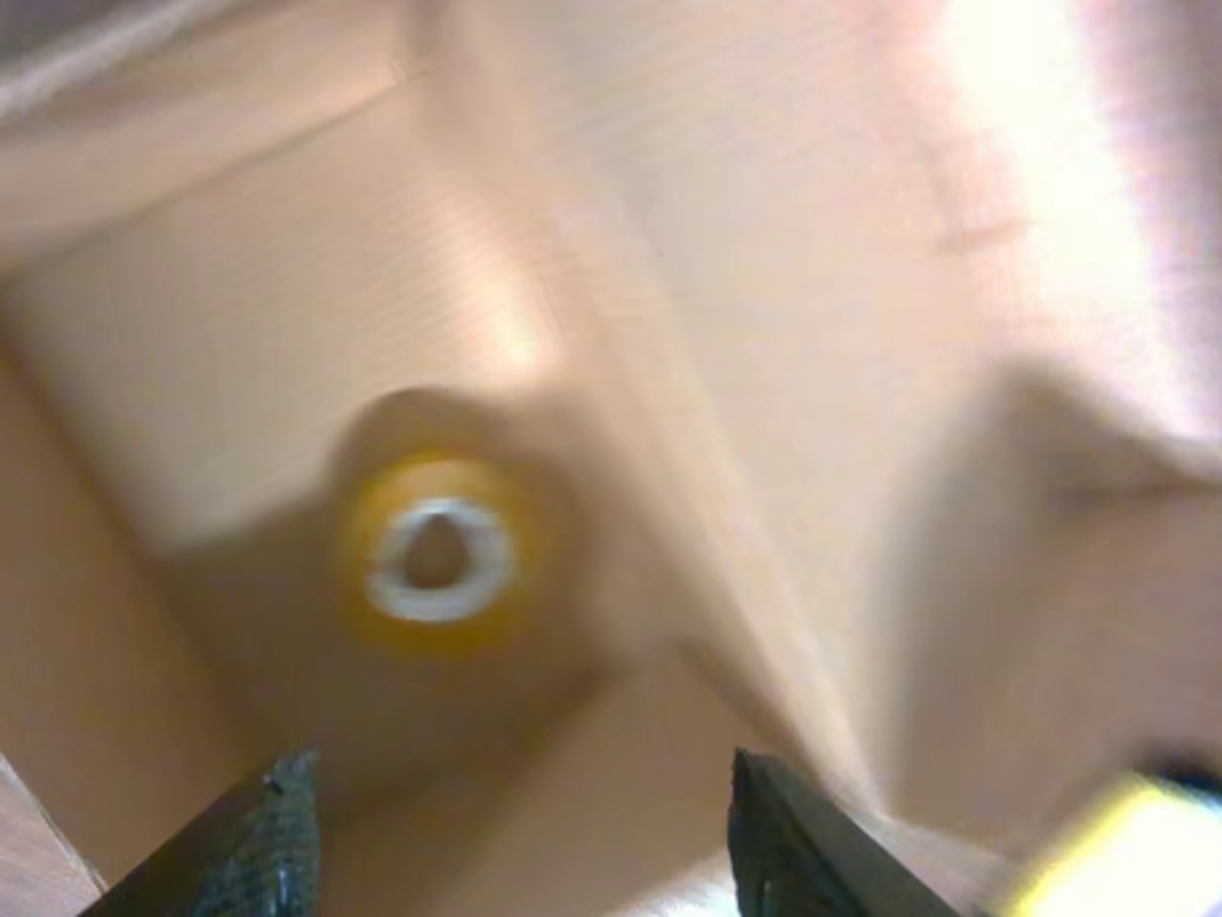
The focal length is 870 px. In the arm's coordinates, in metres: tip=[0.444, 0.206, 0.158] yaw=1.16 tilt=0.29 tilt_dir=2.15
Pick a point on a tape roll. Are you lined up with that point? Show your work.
Tape roll: at (437, 530)
Where the gripper would land: (441, 500)
Gap right in the image ≈ -0.001 m
Gap up in the image ≈ -0.010 m
Image right, in the arm's axes = (cos(yaw), sin(yaw)) = (cos(1.16), sin(1.16)) = (0.399, 0.917)
Image up, in the arm's axes = (-sin(yaw), cos(yaw)) = (-0.917, 0.399)
Move = gap right * image right + gap up * image up = -0.001 * (0.399, 0.917) + (-0.010) * (-0.917, 0.399) = (0.009, -0.005) m
New position = tip + move = (0.444, 0.206) + (0.009, -0.005) = (0.453, 0.201) m
Length of the move = sqrt(0.009^2 + (-0.005)^2) = 0.010 m
Lined up (within 0.02 m)? 0.010 < 0.02, so yes
